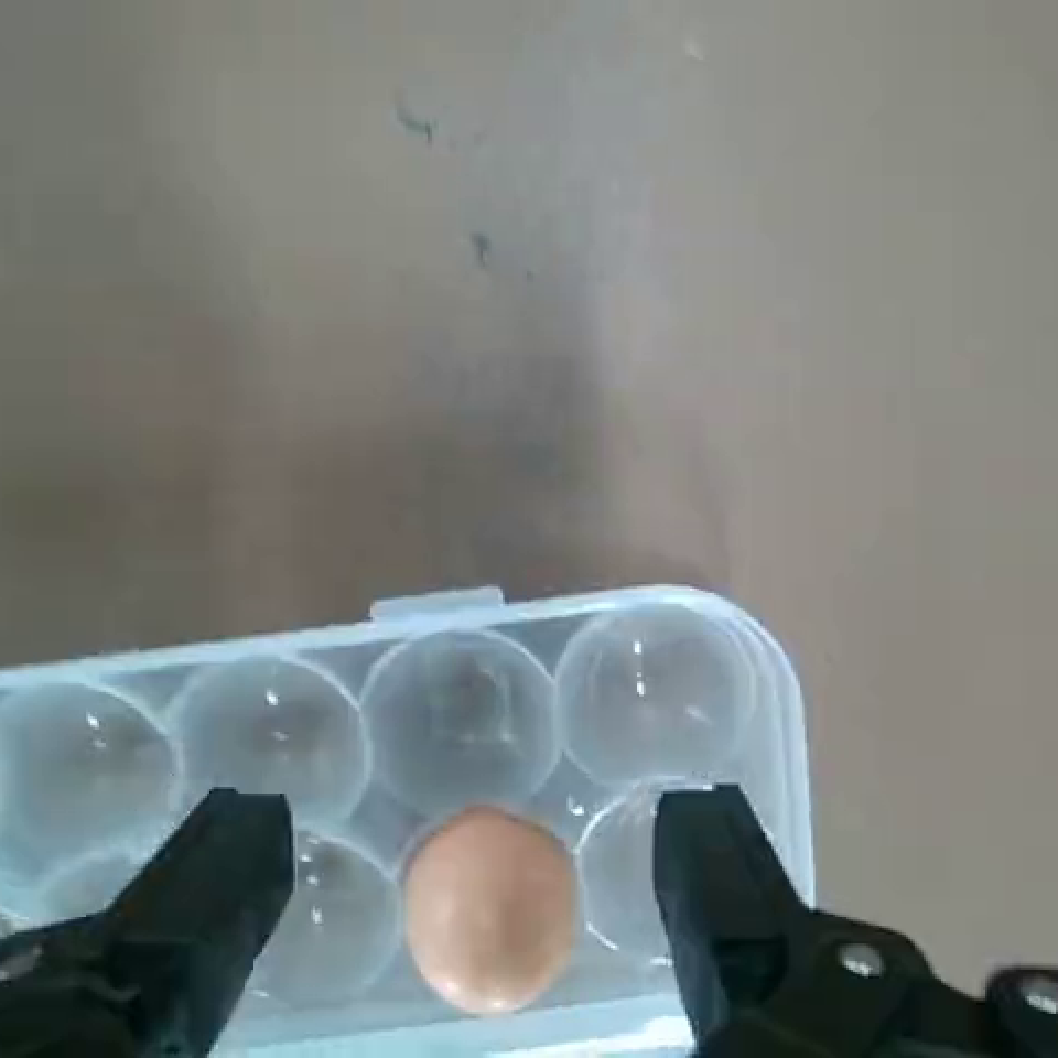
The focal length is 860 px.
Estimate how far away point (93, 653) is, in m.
0.231
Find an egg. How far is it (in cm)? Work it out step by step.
Location: (488, 904)
Edge pixels: (404, 911), (578, 911)
Apparent span = 578 − 404 = 174 px
True span ≈ 4.3 cm
Depth = focal length × true span / apparent span = 860 × 4.3 / 174 = 21.3 cm
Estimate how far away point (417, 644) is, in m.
0.205
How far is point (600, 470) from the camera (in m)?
0.225
